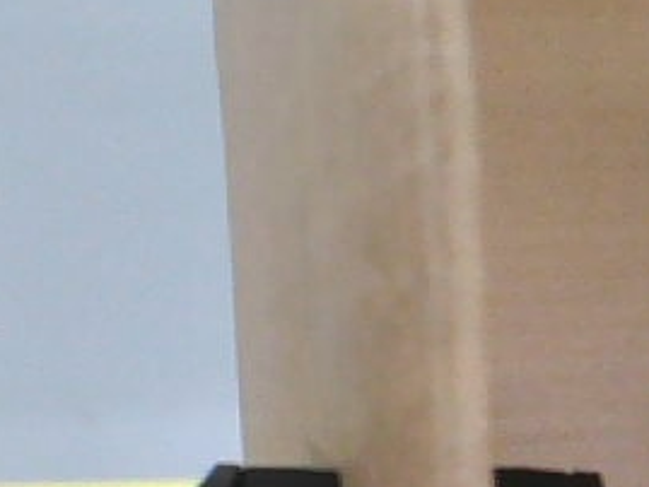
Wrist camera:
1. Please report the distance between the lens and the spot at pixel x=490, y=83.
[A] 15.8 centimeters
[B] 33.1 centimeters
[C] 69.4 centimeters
B
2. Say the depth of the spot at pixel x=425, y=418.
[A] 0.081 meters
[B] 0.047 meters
A
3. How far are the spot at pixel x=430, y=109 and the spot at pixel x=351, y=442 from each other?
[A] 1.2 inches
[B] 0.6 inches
A
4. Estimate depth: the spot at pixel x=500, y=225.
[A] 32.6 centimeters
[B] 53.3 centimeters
A
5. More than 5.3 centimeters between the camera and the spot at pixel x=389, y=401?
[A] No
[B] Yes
B
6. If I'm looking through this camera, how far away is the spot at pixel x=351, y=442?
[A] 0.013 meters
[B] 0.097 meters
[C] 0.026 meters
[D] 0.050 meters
B
